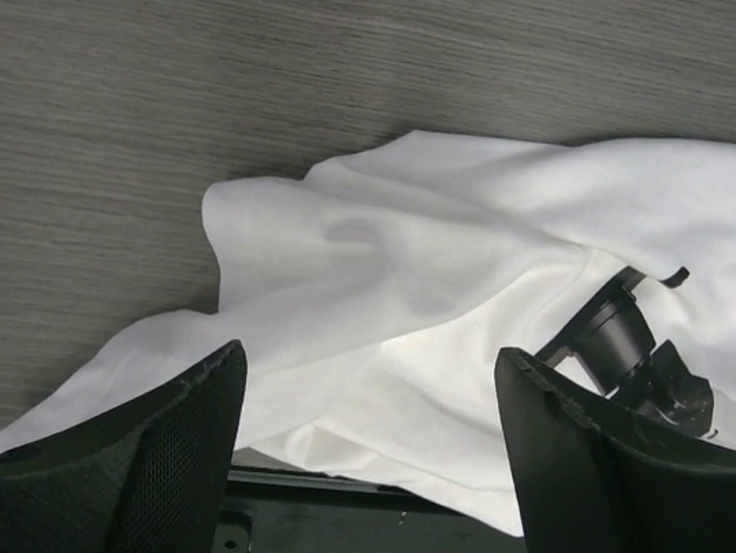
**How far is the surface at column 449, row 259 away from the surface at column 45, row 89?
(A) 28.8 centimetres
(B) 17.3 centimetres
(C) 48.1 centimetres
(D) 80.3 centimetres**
B

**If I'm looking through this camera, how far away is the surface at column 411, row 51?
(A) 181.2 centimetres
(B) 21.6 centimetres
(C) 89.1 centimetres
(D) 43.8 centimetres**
B

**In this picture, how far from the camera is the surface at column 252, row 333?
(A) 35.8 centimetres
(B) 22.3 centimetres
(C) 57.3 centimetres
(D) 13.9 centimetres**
B

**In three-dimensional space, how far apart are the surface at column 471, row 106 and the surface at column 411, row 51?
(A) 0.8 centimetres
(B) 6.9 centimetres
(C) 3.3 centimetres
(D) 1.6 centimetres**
C

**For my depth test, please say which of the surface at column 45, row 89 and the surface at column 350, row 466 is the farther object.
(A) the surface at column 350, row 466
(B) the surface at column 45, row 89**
A

